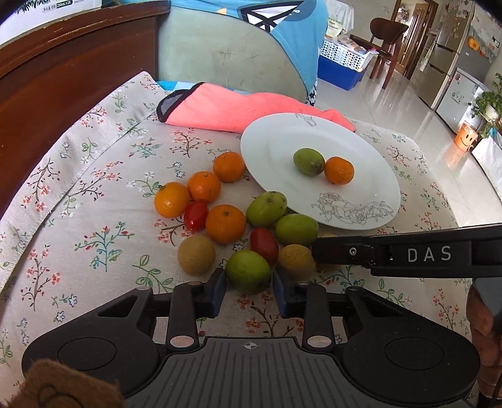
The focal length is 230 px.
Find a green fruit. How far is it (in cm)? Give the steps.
Location: (248, 271)
Opposite edges: (232, 255), (265, 288)
Apparent size = √((265 − 232)² + (288 − 255)²) = 47 px
Physical size ≈ 3.3 cm
Distance from the camera = focal length × physical size / apparent size = 230 × 3.3 / 47 = 16.1 cm
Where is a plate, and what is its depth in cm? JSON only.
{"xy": [366, 203], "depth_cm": 24.0}
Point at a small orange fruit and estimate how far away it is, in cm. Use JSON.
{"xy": [171, 200], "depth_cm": 18.3}
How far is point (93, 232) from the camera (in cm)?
17.5
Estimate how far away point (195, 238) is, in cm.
16.4
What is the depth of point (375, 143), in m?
0.356
